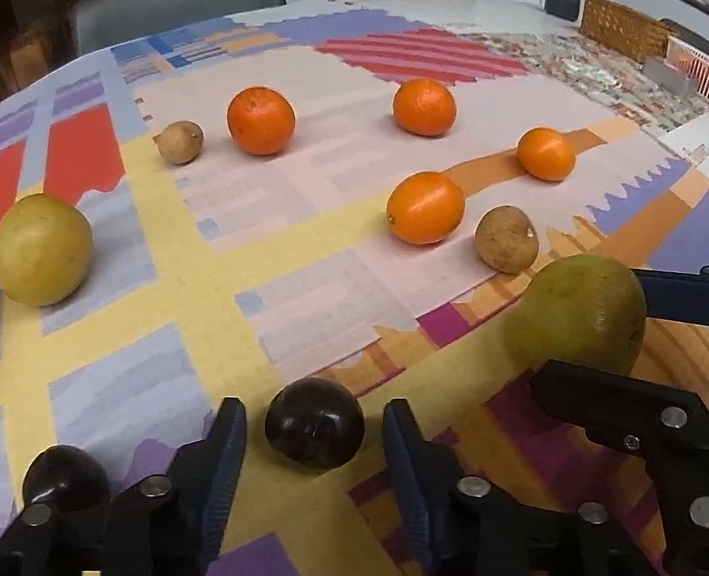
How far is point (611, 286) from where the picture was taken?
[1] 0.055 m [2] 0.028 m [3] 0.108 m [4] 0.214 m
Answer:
[3] 0.108 m
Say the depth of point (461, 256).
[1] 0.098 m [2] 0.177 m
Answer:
[2] 0.177 m
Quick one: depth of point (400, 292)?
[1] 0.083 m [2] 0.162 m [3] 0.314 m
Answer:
[2] 0.162 m
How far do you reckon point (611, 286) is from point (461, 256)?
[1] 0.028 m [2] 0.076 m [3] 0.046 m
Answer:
[2] 0.076 m
